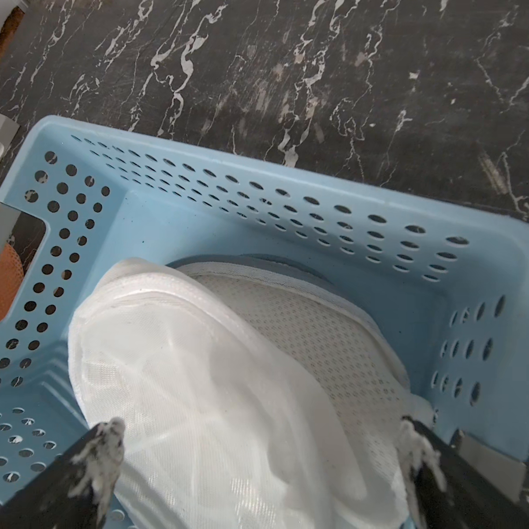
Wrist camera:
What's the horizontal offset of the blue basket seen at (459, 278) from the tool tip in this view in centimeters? About 9.4 centimeters right.
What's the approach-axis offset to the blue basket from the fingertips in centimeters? About 6.3 centimeters along the axis.
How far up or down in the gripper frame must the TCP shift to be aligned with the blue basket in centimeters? Should be 2.1 centimeters up.
